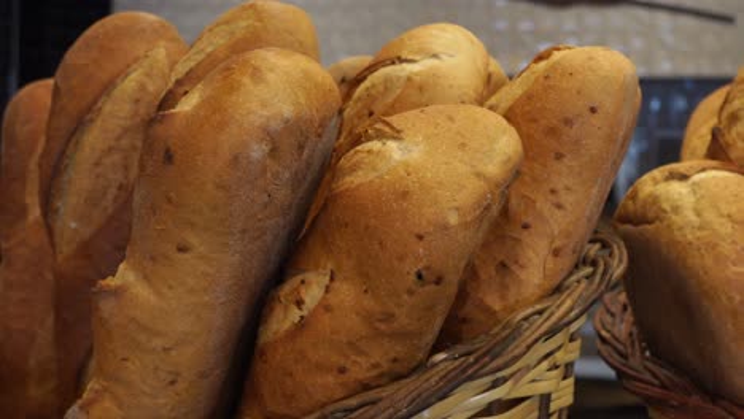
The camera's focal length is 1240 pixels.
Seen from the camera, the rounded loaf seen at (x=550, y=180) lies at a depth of 84.5 cm.
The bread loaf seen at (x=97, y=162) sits 94.6 cm from the camera.
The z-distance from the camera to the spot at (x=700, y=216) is 91.0 cm.
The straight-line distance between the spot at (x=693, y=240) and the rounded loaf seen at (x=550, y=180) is 13.5 cm.
